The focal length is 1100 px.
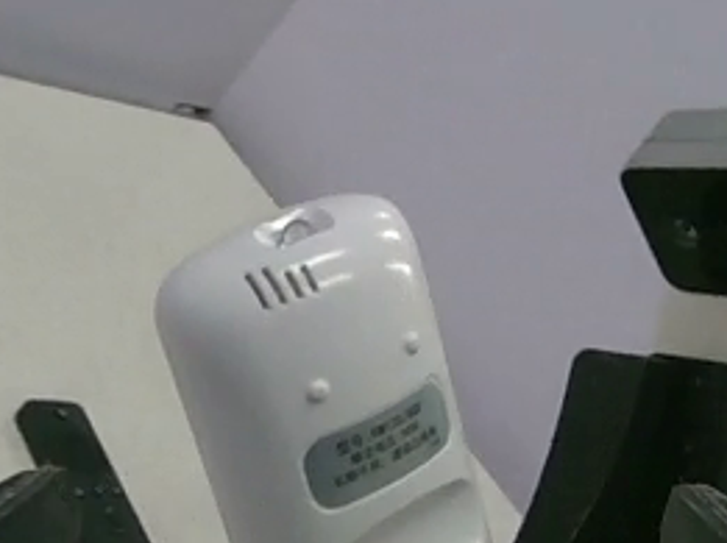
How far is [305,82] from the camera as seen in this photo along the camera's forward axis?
3.373ft

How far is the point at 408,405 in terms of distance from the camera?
0.168m

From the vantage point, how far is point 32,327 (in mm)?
621

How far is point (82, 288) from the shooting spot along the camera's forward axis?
26.93 inches

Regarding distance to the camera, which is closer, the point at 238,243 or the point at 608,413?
the point at 238,243

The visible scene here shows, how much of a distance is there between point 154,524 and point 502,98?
50.2cm

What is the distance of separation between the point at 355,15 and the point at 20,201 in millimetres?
403

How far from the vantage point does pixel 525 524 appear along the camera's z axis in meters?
0.248

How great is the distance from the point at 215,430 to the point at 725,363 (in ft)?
0.459

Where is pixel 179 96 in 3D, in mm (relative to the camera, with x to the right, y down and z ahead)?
(-168, -159, 1035)

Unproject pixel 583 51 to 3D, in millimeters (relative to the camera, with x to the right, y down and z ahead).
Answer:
(175, -173, 884)

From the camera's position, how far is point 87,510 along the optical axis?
0.522 m

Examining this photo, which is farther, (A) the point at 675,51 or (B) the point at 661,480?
(A) the point at 675,51

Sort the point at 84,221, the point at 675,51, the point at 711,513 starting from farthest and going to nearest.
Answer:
the point at 675,51 → the point at 84,221 → the point at 711,513

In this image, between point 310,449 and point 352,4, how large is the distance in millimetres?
883

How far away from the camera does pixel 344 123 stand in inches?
39.52

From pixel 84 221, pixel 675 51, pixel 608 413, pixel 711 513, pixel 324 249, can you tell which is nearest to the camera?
pixel 711 513

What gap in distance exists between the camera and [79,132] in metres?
0.834

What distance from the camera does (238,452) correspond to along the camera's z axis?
0.161 meters

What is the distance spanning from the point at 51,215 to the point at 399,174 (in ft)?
1.135

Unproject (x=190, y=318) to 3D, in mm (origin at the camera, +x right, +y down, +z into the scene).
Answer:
(-24, 7, 157)

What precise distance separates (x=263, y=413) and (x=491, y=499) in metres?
0.718
